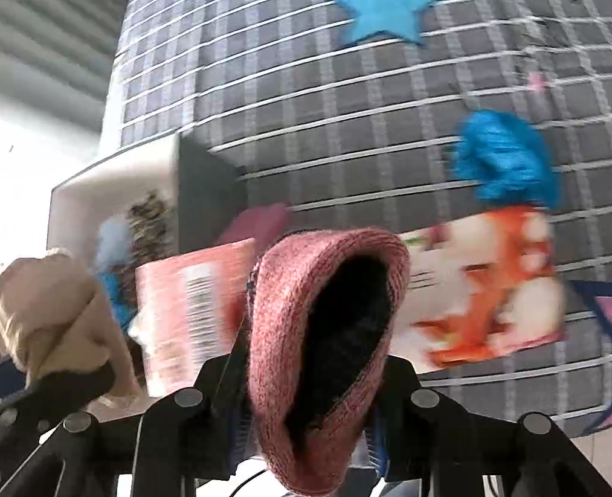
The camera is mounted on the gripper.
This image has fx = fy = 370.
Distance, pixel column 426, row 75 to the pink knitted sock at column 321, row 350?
0.296 meters.
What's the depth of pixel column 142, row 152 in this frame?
0.313 meters.
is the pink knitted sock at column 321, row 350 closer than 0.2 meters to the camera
Yes.
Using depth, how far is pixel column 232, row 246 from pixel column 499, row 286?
0.152 meters.
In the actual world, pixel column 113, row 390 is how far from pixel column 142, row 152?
0.246 meters.
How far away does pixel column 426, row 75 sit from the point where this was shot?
0.294 meters.
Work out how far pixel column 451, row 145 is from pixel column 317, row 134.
0.120 meters.
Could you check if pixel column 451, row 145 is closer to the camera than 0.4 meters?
Yes.
